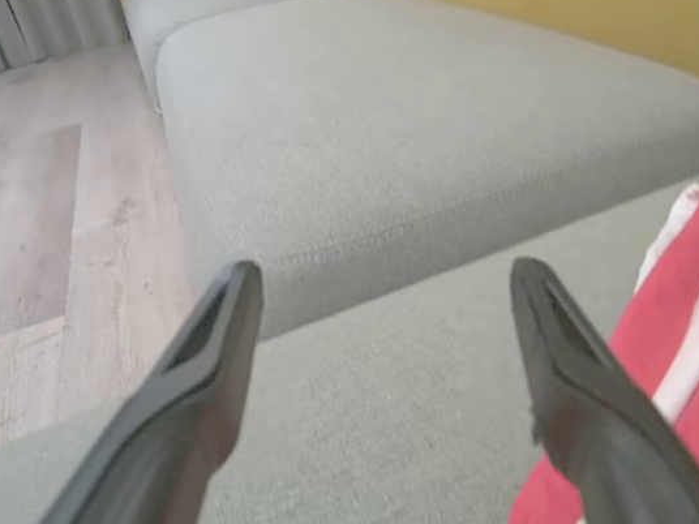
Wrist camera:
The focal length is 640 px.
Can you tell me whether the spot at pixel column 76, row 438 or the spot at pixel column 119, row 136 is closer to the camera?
The spot at pixel column 76, row 438
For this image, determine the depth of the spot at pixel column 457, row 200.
537 millimeters
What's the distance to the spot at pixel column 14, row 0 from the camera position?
3024 millimeters
